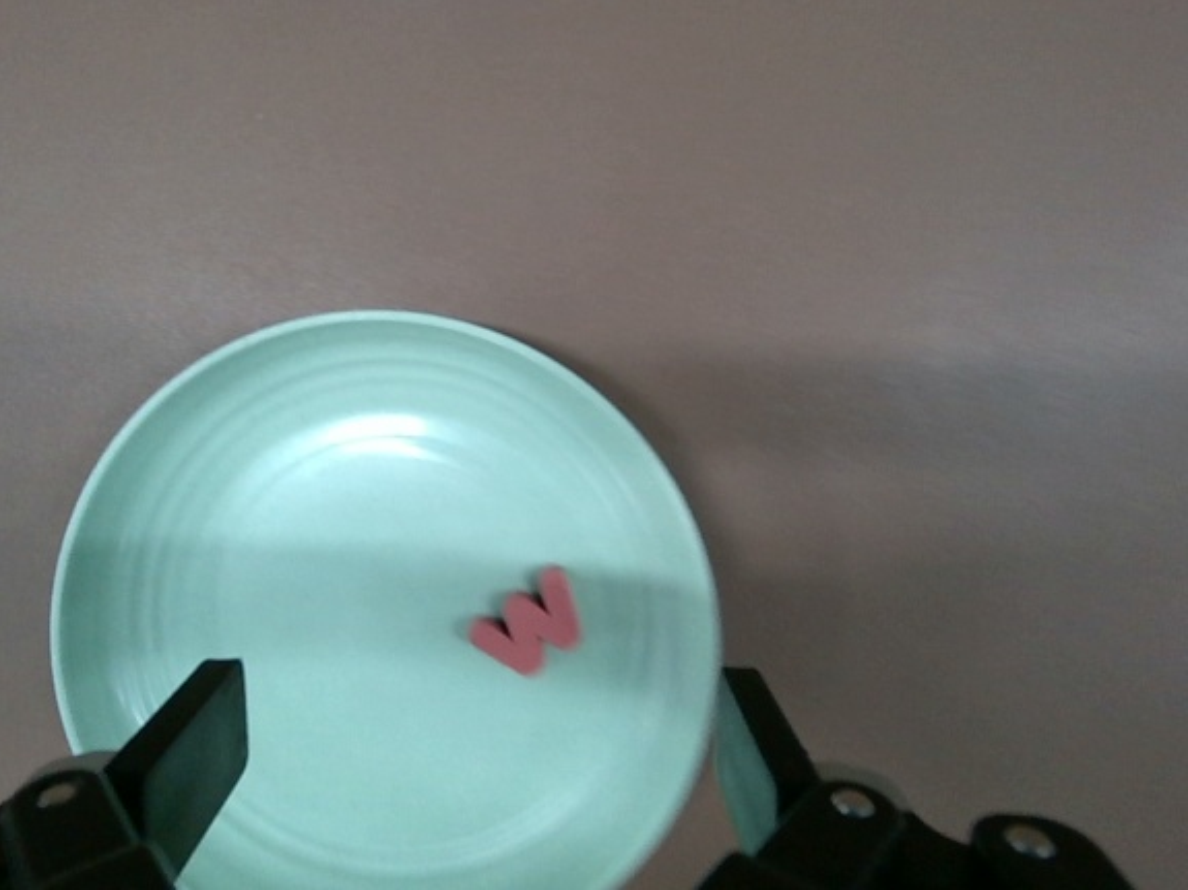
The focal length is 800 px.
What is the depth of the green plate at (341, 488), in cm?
23.9
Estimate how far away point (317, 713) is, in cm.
25.9
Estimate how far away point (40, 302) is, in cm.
26.3
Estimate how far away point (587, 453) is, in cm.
24.3
